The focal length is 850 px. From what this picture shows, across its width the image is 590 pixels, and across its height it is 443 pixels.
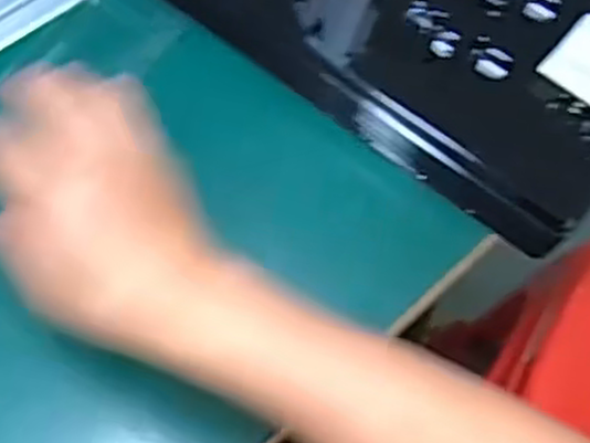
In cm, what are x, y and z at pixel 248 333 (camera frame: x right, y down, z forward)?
(-2.1, 4.8, 37.0)

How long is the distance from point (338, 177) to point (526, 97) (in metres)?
0.126

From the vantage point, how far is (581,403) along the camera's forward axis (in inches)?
29.12

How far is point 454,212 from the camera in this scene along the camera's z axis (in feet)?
1.732

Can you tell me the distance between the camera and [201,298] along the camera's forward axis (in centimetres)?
36.8

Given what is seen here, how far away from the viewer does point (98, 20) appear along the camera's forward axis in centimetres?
54.6

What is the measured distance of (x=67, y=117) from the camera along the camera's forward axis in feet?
1.310

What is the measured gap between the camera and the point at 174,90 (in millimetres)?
546

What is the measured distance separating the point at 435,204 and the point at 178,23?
0.682 feet

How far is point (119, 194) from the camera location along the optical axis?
0.378 metres

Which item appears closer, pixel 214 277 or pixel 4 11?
pixel 214 277

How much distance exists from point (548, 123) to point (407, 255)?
0.397ft

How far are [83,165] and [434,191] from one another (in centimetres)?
24.1

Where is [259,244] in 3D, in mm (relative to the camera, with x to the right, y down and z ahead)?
(-23, 14, 527)

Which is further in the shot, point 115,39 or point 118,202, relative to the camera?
point 115,39

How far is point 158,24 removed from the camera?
0.556 metres

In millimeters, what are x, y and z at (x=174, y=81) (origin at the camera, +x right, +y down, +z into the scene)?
(-79, -92, 546)

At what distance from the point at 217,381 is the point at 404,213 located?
0.681 ft

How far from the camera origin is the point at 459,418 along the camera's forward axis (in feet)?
1.219

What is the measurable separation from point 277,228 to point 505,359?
382 mm
